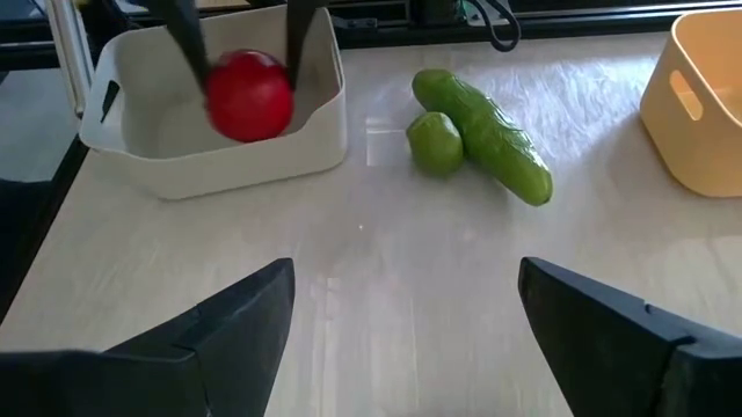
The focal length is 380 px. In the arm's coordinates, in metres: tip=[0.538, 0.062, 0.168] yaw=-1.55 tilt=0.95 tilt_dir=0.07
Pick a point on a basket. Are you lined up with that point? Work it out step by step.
Basket: pixel (147, 129)
Where the gripper would land if it went straight down: (410, 377)
Offset right in the image ≈ -0.249 m
Offset up in the image ≈ 0.225 m
Image right, in the arm's axes = (cos(yaw), sin(yaw)) = (cos(-1.55), sin(-1.55)) = (0.021, -1.000)
Image up, in the arm's axes = (-sin(yaw), cos(yaw)) = (1.000, 0.021)
Move = offset right * image right + offset up * image up = -0.249 * (0.021, -1.000) + 0.225 * (1.000, 0.021) = (0.220, 0.254) m
Target = tip + move = (0.538, 0.062) + (0.220, 0.254) = (0.758, 0.316) m
Distance to move = sqrt(0.220^2 + 0.254^2) = 0.336 m
Lined up (within 0.02 m)? 0.336 >= 0.02, so no
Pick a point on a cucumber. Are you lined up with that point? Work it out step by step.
Cucumber: pixel (499, 145)
Where the gripper would land if it went straight down: (410, 377)
Offset right in the image ≈ 0.076 m
Offset up in the image ≈ 0.161 m
Image right, in the arm's axes = (cos(yaw), sin(yaw)) = (cos(-1.55), sin(-1.55)) = (0.021, -1.000)
Image up, in the arm's axes = (-sin(yaw), cos(yaw)) = (1.000, 0.021)
Move = offset right * image right + offset up * image up = 0.076 * (0.021, -1.000) + 0.161 * (1.000, 0.021) = (0.163, -0.073) m
Target = tip + move = (0.538, 0.062) + (0.163, -0.073) = (0.701, -0.011) m
Distance to move = sqrt(0.163^2 + (-0.073)^2) = 0.179 m
Lined up (within 0.02 m)? 0.179 >= 0.02, so no
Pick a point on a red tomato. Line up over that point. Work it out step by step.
Red tomato: pixel (248, 88)
Where the gripper would land if it went straight down: (410, 377)
Offset right in the image ≈ -0.108 m
Offset up in the image ≈ 0.174 m
Image right, in the arm's axes = (cos(yaw), sin(yaw)) = (cos(-1.55), sin(-1.55)) = (0.021, -1.000)
Image up, in the arm's axes = (-sin(yaw), cos(yaw)) = (1.000, 0.021)
Move = offset right * image right + offset up * image up = -0.108 * (0.021, -1.000) + 0.174 * (1.000, 0.021) = (0.172, 0.112) m
Target = tip + move = (0.538, 0.062) + (0.172, 0.112) = (0.710, 0.174) m
Distance to move = sqrt(0.172^2 + 0.112^2) = 0.205 m
Already lined up (within 0.02 m)? 0.205 >= 0.02, so no
